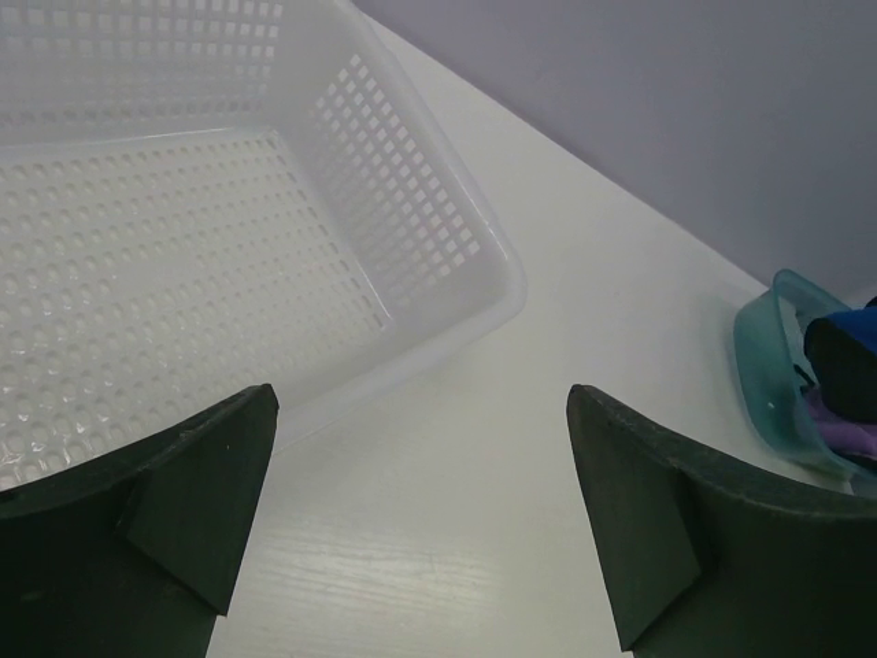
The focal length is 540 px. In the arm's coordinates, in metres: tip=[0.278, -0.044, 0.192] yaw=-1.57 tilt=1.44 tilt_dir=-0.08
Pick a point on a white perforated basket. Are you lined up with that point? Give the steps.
White perforated basket: pixel (239, 206)
Going straight down, the gripper lands at: (246, 516)
Gap right in the image ≈ -0.043 m
Gap up in the image ≈ 0.196 m
Image right, in the arm's axes = (cos(yaw), sin(yaw)) = (cos(-1.57), sin(-1.57)) = (0.001, -1.000)
Image up, in the arm's axes = (-sin(yaw), cos(yaw)) = (1.000, 0.001)
Move = gap right · image right + gap up · image up = -0.043 · (0.001, -1.000) + 0.196 · (1.000, 0.001) = (0.196, 0.043) m
Target = tip + move = (0.278, -0.044) + (0.196, 0.043) = (0.474, -0.001) m
Length of the move = √(0.196² + 0.043²) = 0.201 m
Lined up (within 0.02 m)? 0.201 ≥ 0.02, so no
